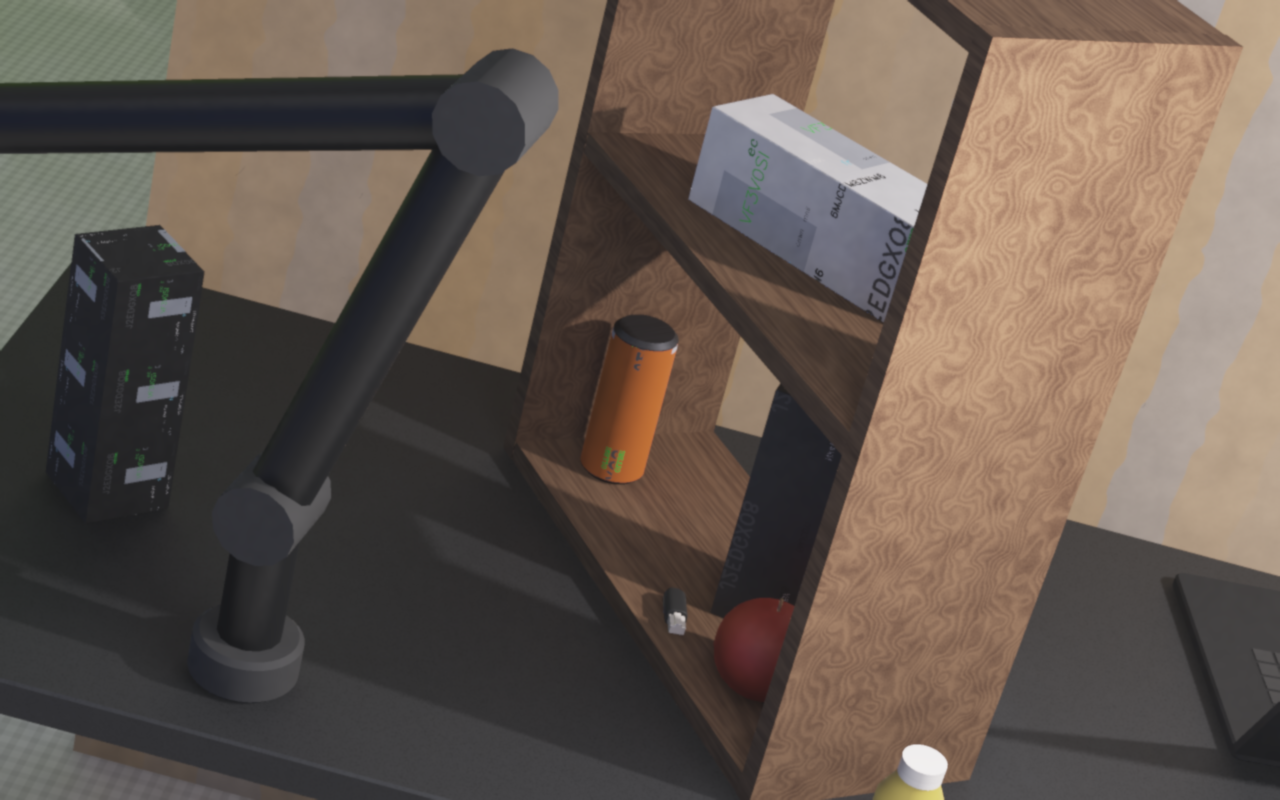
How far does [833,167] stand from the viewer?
5.627 ft

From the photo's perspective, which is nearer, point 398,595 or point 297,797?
point 398,595

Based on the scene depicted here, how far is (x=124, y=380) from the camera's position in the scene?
68.82 inches

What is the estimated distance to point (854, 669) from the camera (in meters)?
1.653

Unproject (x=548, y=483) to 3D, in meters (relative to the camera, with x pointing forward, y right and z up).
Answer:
(1.957, -0.073, -0.067)

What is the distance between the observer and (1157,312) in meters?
2.312

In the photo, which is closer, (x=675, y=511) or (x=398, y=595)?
(x=398, y=595)

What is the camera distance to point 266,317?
211.8cm

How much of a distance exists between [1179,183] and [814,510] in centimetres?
39.4

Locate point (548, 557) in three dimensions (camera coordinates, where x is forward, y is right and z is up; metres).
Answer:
(1.898, -0.071, -0.123)

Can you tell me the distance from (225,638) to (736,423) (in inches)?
34.32

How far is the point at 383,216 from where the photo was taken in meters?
2.376

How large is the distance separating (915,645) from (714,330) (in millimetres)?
443

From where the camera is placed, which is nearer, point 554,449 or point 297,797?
point 554,449

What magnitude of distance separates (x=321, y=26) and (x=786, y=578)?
792mm

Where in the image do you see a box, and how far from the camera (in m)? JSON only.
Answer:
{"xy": [809, 197], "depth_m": 1.718}

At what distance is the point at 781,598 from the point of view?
5.715 feet

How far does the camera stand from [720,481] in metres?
2.019

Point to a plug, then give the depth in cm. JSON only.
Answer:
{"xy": [675, 610], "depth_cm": 181.8}
